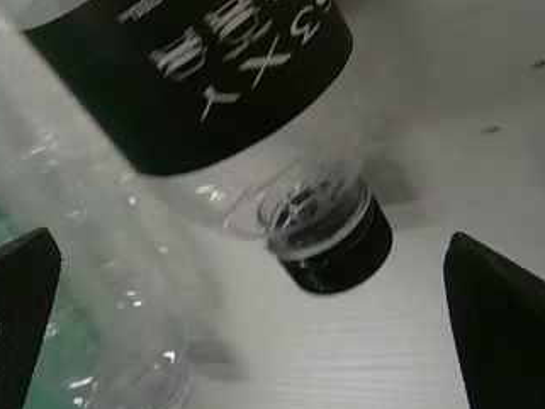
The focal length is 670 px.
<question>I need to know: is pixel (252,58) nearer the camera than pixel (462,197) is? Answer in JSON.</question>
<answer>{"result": true}</answer>
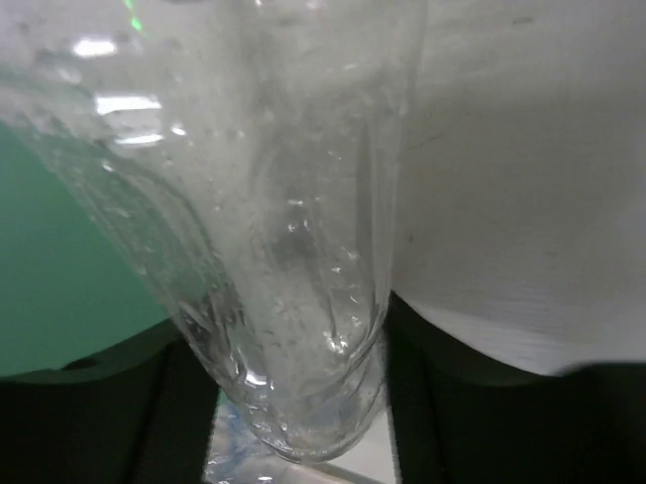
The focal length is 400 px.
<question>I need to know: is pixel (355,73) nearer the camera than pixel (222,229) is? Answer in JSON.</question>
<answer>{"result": true}</answer>
